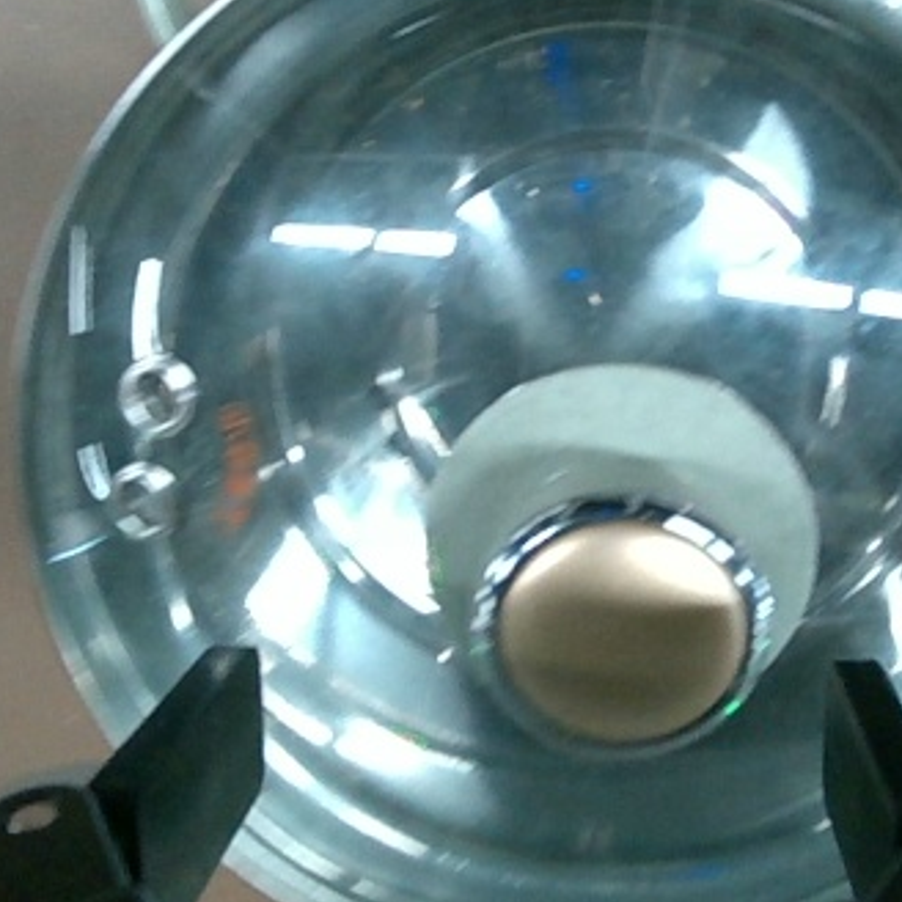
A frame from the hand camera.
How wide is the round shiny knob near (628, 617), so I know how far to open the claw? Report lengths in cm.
3.5
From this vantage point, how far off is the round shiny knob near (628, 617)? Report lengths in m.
0.155
